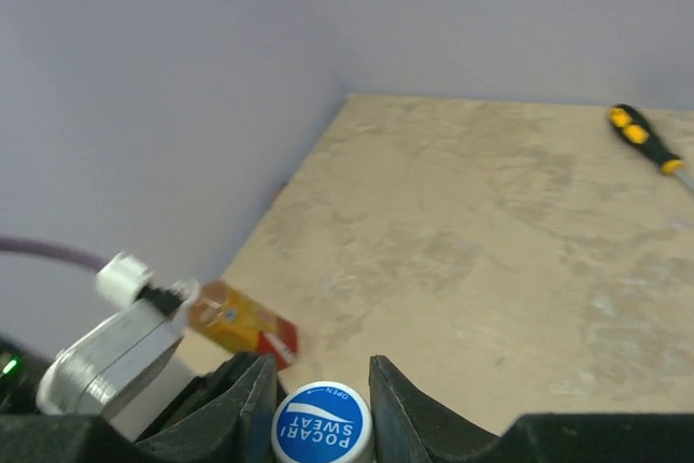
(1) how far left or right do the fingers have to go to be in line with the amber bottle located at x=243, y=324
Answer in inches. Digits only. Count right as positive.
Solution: -3.7
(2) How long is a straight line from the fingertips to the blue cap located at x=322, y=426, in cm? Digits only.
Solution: 3.6
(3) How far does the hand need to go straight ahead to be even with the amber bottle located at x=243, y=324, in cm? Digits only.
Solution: 26.1
